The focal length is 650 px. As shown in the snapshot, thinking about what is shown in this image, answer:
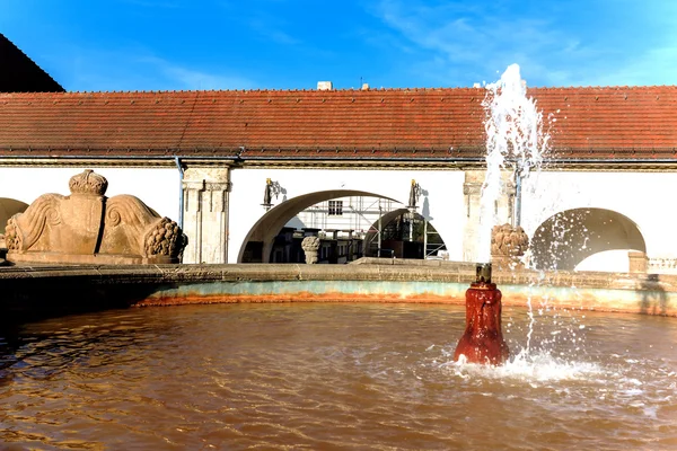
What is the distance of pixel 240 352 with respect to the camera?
5949 millimetres

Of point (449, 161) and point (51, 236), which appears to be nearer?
point (51, 236)

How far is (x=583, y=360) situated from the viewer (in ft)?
19.8

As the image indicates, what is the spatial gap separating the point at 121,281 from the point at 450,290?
16.1 feet

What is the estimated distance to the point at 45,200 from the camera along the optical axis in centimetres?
953

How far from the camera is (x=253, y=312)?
860 cm

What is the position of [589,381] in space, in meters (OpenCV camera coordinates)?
(1.99, 1.24, 5.15)

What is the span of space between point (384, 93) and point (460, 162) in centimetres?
452

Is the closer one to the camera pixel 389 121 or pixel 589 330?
pixel 589 330

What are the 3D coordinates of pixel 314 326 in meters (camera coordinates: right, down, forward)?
(-0.28, 1.18, 7.55)

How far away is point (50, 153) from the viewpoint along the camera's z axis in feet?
70.7

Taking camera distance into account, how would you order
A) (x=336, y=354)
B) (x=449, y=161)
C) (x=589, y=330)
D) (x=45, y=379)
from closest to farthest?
(x=45, y=379)
(x=336, y=354)
(x=589, y=330)
(x=449, y=161)

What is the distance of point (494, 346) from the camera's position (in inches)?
219

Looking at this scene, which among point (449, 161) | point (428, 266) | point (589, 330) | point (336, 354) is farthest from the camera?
point (449, 161)

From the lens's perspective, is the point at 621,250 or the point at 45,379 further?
the point at 621,250

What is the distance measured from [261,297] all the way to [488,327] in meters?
4.82

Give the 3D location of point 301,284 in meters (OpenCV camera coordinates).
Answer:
(-0.56, 0.91, 9.98)

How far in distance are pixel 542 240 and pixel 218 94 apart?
12.6 m

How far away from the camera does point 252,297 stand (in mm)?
9711

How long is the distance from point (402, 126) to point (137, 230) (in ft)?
42.2

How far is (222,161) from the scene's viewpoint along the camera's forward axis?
20.9 meters

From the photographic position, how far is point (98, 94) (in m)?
24.2

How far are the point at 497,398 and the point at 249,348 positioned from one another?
249 cm
